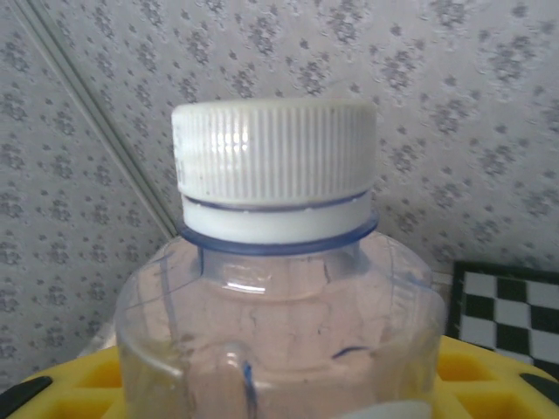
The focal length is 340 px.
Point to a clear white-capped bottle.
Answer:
(279, 288)

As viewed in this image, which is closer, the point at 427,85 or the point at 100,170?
the point at 427,85

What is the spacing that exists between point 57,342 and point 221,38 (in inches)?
26.58

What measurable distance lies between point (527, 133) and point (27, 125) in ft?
2.578

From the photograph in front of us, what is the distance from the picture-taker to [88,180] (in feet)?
2.367

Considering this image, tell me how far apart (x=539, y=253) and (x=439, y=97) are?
0.954 ft

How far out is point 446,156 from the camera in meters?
0.464

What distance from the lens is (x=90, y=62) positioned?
2.096 ft

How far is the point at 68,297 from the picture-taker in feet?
2.327

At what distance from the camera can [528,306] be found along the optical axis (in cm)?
47.2

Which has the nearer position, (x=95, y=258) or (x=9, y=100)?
(x=9, y=100)

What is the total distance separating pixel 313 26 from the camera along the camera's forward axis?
1.388 feet

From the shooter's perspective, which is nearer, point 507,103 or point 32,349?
point 507,103

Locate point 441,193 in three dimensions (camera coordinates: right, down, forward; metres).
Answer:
(0.239, -0.025, 0.506)

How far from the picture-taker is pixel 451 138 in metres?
0.443

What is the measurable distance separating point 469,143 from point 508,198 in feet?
0.336

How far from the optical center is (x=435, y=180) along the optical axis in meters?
0.495

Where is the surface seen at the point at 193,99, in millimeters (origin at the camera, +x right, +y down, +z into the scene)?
(-152, -192, 592)
